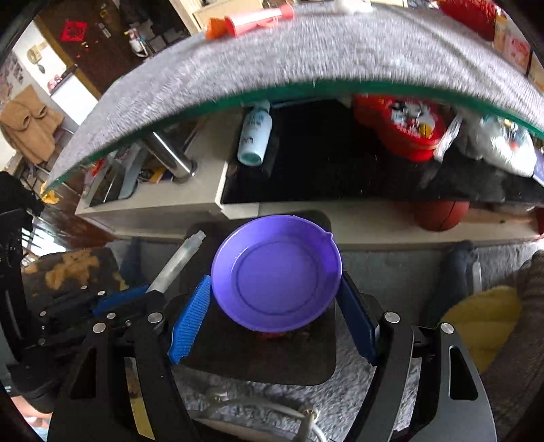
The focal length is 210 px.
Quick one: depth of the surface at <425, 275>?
Estimated at 34.5cm.

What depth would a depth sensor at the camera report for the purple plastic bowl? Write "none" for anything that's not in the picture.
I'd estimate 12.8cm.

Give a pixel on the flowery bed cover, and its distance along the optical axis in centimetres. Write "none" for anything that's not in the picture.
none

